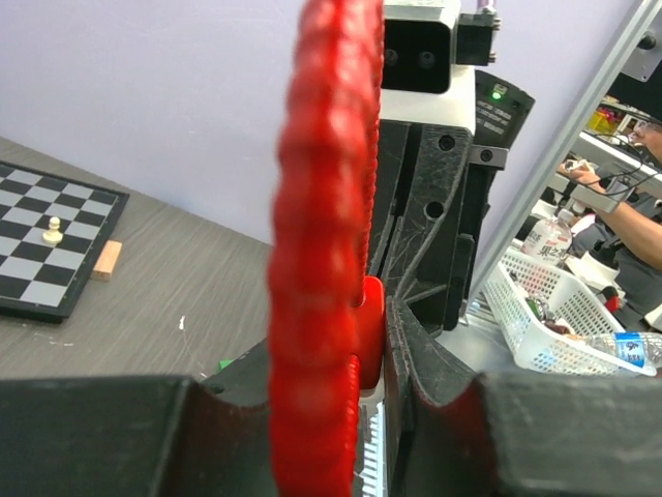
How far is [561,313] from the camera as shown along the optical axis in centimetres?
100.7

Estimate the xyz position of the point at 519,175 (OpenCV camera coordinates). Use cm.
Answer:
(33.5, -12.9, 77.2)

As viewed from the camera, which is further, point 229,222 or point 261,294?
point 229,222

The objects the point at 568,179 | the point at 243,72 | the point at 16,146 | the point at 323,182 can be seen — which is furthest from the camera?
the point at 568,179

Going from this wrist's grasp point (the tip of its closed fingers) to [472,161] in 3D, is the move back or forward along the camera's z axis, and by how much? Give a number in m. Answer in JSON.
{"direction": "forward", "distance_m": 0.064}

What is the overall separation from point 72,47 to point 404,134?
78.3 cm

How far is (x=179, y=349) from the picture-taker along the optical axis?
1.793 ft

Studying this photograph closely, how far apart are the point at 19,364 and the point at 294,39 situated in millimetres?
584

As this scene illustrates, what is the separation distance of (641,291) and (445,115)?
1.503 metres

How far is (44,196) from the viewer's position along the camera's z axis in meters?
0.675

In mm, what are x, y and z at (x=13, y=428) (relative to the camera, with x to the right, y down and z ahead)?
(-23, 13, 34)

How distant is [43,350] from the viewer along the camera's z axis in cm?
47.8

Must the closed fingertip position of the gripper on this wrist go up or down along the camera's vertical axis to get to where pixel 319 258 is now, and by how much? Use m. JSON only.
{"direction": "up", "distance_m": 0.018}

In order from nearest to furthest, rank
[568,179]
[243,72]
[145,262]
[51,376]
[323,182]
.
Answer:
[323,182], [51,376], [145,262], [243,72], [568,179]

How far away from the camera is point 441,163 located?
0.199 m

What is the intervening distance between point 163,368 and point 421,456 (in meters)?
0.509

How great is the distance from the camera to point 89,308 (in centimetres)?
54.9

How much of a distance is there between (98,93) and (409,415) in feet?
2.909

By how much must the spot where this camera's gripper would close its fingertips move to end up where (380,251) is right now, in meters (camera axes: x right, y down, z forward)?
(0.015, -0.018, 0.040)

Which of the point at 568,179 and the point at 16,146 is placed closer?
the point at 16,146

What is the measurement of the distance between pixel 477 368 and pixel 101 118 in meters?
0.789

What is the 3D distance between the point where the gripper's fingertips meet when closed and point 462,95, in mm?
135

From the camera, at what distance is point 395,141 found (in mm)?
206

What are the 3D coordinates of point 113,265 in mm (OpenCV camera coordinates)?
(-289, 23, 612)

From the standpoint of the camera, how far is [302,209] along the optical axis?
2.09 inches

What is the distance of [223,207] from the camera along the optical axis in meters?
0.861

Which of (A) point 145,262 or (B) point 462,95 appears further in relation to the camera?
(A) point 145,262
